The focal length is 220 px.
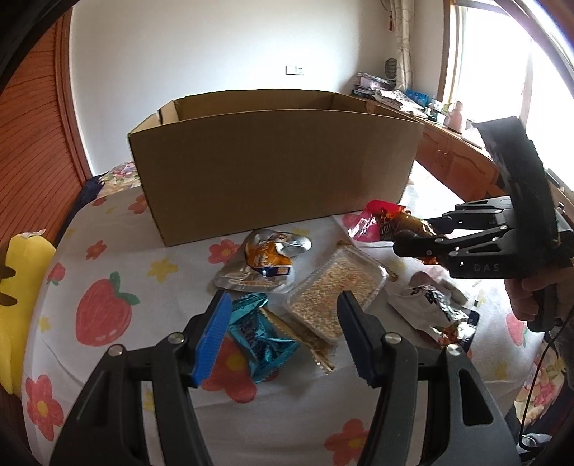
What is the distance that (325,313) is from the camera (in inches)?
5.56

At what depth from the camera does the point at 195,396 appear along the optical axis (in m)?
0.11

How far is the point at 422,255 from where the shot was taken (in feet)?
0.54

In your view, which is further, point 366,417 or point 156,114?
point 156,114

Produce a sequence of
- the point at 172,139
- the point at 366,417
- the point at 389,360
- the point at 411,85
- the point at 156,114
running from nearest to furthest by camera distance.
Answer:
the point at 389,360 < the point at 366,417 < the point at 172,139 < the point at 156,114 < the point at 411,85

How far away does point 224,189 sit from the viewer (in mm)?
184

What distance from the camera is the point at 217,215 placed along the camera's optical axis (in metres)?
0.20

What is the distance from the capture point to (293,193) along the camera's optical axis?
212mm

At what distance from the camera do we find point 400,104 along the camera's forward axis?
49.50 inches

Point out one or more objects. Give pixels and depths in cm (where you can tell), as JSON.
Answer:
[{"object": "silver-orange pouch", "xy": [265, 261], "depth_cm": 18.1}, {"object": "yellow cushion", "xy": [17, 280]}, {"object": "flowered white cloth", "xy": [107, 307], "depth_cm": 14.5}, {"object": "wooden cabinet", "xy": [452, 161], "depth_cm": 102.6}, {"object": "blue foil packet", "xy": [261, 337], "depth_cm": 12.7}]

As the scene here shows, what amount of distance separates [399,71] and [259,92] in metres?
1.85

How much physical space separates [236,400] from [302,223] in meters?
0.18

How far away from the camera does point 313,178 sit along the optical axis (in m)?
0.21

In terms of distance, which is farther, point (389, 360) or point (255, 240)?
point (255, 240)

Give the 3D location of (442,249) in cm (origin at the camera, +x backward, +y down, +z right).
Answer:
(-14.2, 0.9, 12.4)

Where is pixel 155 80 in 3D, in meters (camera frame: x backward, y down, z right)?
(-1.153, -1.223, -1.000)

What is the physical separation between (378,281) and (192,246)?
0.17 metres

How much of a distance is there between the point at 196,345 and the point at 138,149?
0.15 metres
